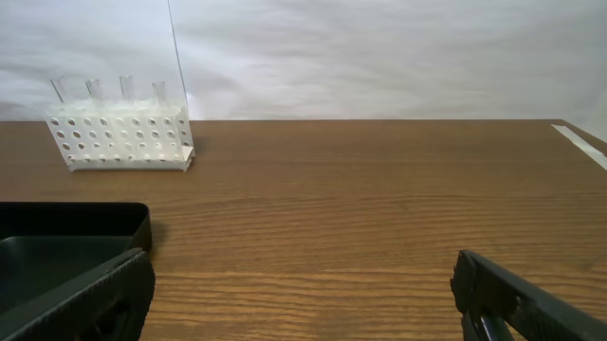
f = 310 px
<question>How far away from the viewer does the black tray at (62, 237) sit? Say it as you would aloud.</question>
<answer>Thirteen inches.</answer>
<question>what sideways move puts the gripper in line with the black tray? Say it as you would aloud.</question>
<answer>Left eleven inches.</answer>
